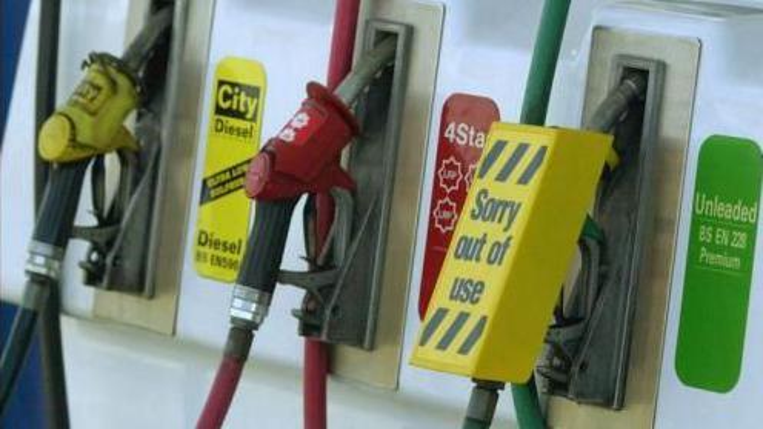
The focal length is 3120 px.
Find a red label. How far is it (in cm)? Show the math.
Location: (453, 177)
Endpoints: (420, 315), (473, 96)
Span in pixels = √((473 - 420)² + (315 - 96)²) = 225 px
Real span ≈ 23.6 cm
Depth = focal length · real span / span in pixels = 3120 · 23.6 / 225 = 327.3 cm
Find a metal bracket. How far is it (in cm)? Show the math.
Location: (619, 265)
Endpoints: (582, 400), (653, 62)
Span in pixels = √((653 - 582)² + (400 - 62)²) = 345 px
Real span ≈ 34.1 cm
Depth = focal length · real span / span in pixels = 3120 · 34.1 / 345 = 308.4 cm
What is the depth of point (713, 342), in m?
3.024
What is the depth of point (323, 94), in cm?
322.4
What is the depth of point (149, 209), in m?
3.607
